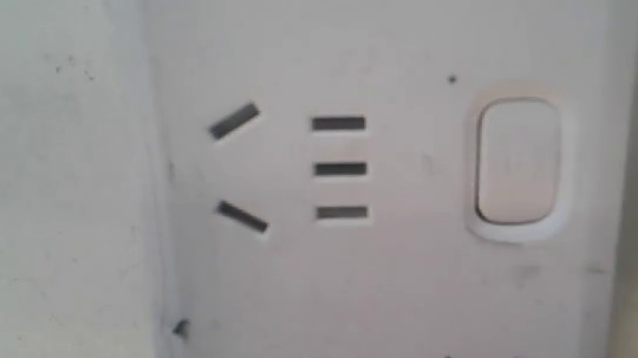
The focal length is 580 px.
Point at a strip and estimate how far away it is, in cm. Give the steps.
Position in the image: (389, 281)
Endpoints: (149, 256), (616, 256)
Apparent size = 616 - 149 = 467 px
True size: about 6.6 cm
Depth = focal length * true size / apparent size = 580 * 6.6 / 467 = 8.2 cm
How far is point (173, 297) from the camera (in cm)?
8.3
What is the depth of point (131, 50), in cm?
7.4
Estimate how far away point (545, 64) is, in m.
0.075
